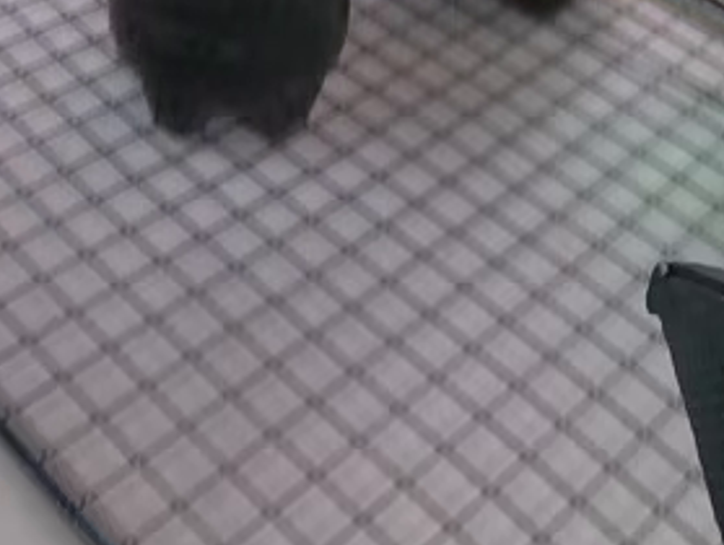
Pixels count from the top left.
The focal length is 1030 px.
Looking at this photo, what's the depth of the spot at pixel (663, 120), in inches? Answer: 12.5 inches
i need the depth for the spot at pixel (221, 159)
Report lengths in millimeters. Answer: 273 millimeters
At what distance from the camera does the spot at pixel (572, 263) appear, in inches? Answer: 10.8 inches
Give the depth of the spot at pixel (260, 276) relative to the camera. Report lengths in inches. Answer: 9.9 inches
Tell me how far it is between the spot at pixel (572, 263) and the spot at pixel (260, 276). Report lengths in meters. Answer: 0.082 meters
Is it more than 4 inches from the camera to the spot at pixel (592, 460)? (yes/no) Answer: yes
